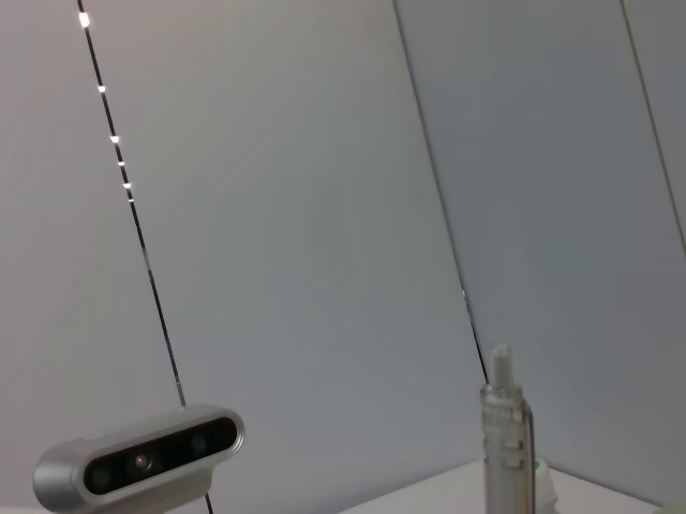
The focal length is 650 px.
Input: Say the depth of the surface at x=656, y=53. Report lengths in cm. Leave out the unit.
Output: 52.9
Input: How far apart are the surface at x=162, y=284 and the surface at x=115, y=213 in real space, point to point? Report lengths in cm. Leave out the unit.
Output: 10.2
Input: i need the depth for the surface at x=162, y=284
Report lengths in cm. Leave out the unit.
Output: 80.9
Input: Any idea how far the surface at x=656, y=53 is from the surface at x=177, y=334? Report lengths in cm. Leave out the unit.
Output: 60.2
